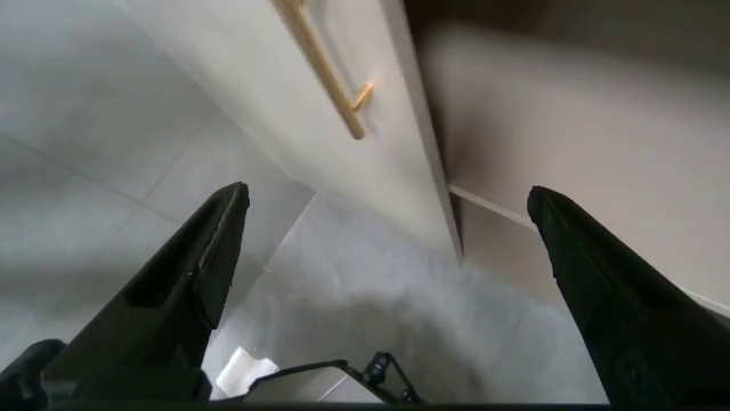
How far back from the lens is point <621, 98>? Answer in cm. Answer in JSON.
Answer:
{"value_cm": 38.5}
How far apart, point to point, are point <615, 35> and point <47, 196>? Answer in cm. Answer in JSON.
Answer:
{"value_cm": 70.9}
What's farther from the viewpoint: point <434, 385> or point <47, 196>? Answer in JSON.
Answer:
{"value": "point <434, 385>"}
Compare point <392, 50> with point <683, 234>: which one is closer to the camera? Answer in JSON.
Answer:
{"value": "point <392, 50>"}
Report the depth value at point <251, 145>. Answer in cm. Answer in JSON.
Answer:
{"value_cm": 68.3}
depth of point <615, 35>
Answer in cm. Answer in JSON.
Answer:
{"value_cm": 40.4}
